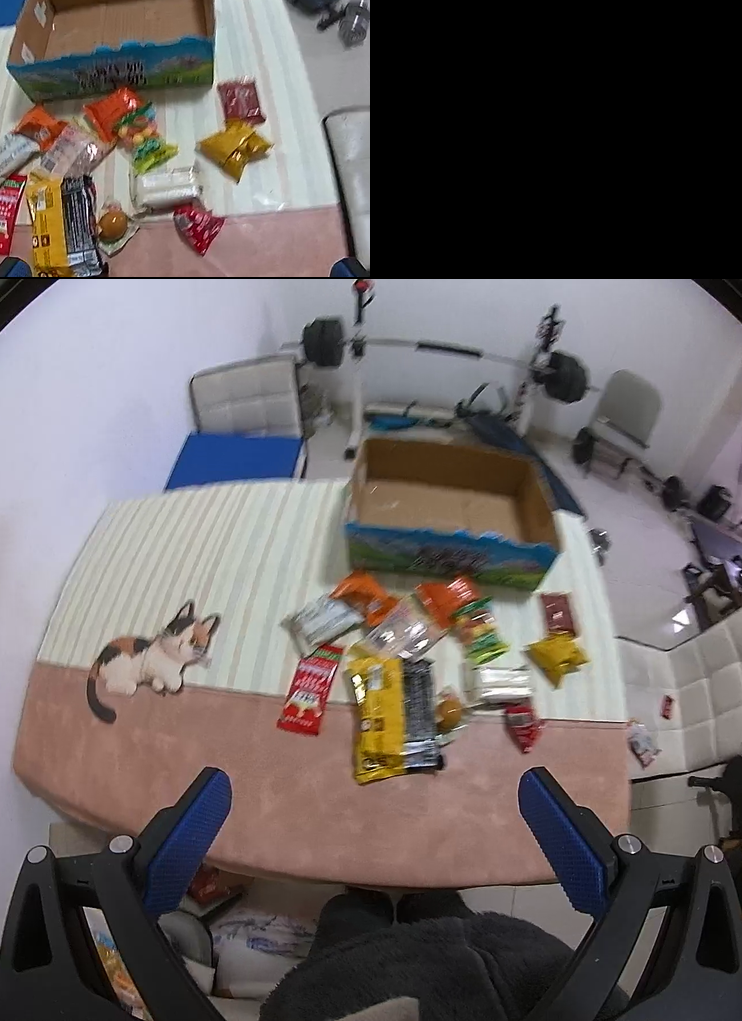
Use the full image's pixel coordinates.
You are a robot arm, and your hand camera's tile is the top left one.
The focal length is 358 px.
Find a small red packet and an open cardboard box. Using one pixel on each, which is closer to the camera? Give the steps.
Small red packet: at (197, 225), depth ≈ 44.0 cm
Open cardboard box: at (120, 24), depth ≈ 62.2 cm
Depths: 44.0 < 62.2
Closer: small red packet
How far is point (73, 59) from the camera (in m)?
0.473
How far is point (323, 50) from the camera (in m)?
1.473
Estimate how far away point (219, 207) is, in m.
0.462
